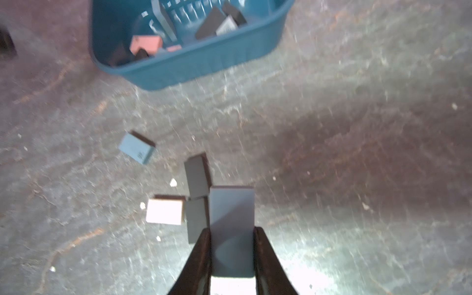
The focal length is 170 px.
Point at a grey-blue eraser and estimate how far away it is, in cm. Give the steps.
Location: (133, 146)
Edge pixels: (131, 157), (140, 140)
Span in the image = √((140 − 131)² + (157 − 140)²) = 19 px
Real span ≈ 2.4 cm
Depth = focal length × real span / span in the image = 170 × 2.4 / 19 = 21.5 cm
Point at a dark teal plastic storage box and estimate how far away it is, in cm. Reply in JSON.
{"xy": [120, 19], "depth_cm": 24.7}
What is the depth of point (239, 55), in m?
0.204
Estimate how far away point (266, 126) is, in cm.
20.7
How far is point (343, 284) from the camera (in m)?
0.162
